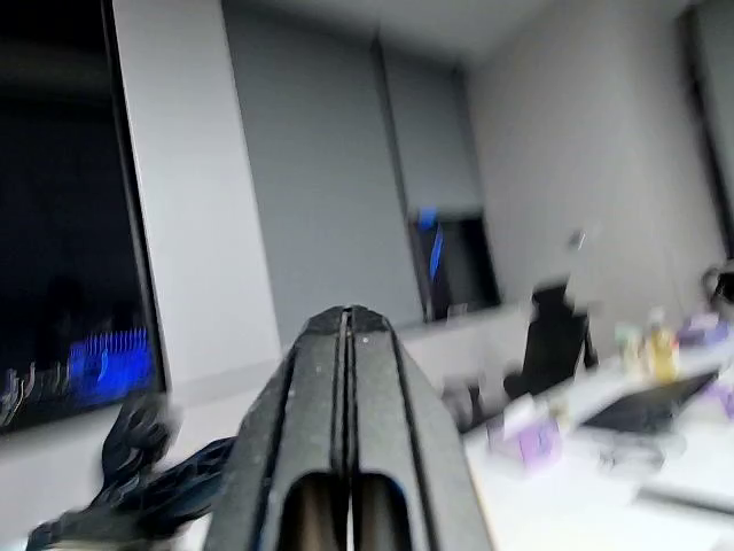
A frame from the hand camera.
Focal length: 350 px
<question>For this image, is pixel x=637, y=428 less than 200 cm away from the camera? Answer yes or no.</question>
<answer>yes</answer>
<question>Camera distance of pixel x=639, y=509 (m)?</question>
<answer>roughly 0.49 m</answer>
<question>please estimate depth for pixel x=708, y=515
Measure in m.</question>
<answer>roughly 0.45 m</answer>
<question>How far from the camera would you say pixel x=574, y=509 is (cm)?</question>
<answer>roughly 52 cm</answer>
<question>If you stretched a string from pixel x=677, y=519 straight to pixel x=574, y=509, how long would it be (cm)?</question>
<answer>roughly 12 cm</answer>
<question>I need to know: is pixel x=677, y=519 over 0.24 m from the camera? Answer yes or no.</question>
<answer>yes</answer>
